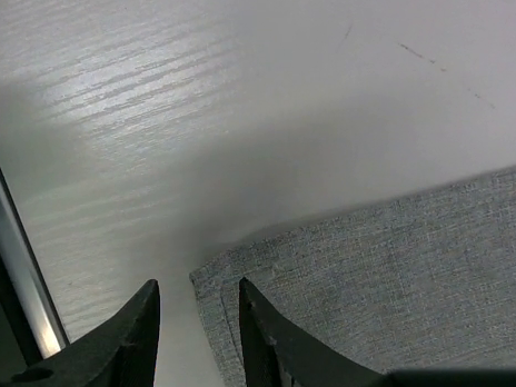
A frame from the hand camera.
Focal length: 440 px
**Question:** For alignment with the cloth at (439, 277), is a left correction of the hand required? Answer yes or no.
**Answer:** No.

**Question:** What's the approach-axis offset to the cloth at (439, 277) from the fingertips in centimeters?
**Answer:** 1.0 cm.

